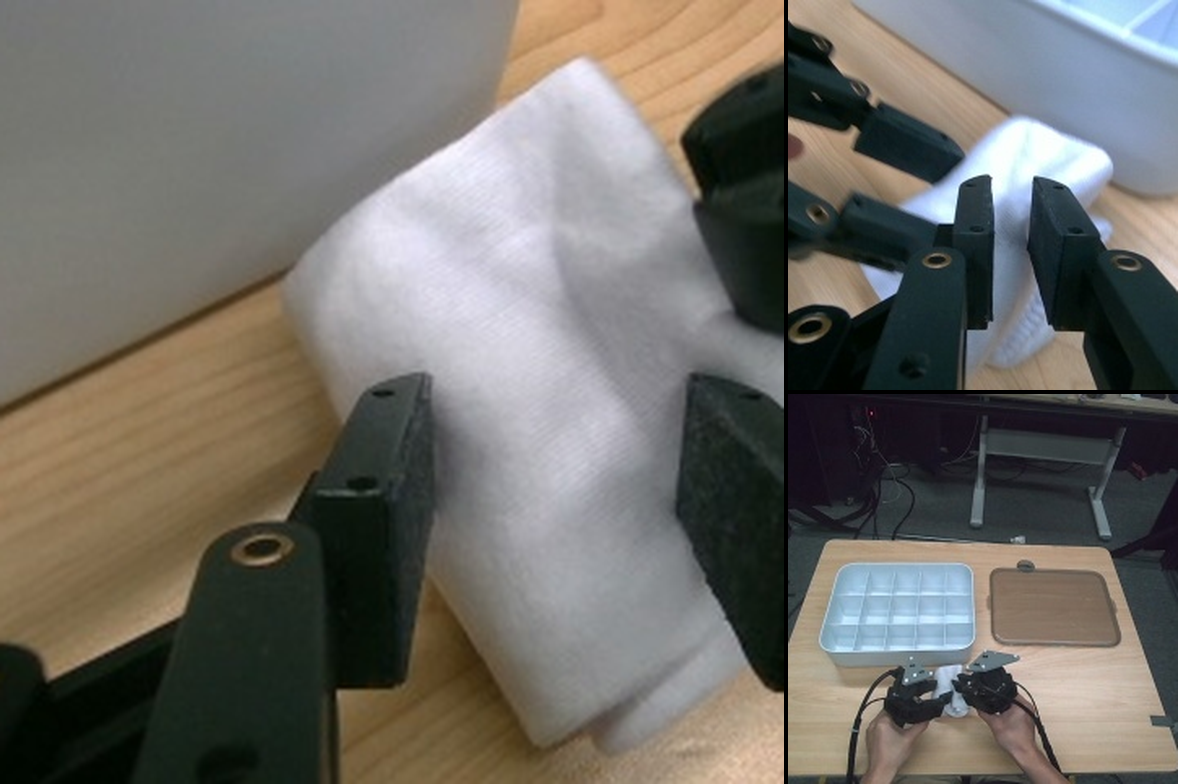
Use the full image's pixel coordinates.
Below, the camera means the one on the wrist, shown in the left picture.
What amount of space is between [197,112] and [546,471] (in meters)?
0.071

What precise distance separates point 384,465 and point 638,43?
18.3 cm

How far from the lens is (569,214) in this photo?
0.374 feet

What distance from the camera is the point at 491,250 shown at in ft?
0.367

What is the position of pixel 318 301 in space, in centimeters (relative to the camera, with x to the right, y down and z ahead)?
(-1.1, -1.4, 11.5)

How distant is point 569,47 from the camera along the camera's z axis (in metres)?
0.198

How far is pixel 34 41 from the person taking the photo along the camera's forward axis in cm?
8.4

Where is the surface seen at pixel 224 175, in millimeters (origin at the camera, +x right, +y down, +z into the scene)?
(-26, -35, 118)

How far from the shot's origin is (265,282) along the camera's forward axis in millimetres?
155

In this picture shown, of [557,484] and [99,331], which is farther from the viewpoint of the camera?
[99,331]

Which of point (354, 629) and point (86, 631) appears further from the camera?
point (86, 631)

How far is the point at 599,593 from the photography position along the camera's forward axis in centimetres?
9.2

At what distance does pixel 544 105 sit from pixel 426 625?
0.091m

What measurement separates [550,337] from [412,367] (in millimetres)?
28

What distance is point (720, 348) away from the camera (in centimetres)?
9.5

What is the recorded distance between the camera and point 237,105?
10.7 centimetres

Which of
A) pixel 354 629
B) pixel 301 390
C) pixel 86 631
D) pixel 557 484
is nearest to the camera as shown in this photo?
pixel 354 629
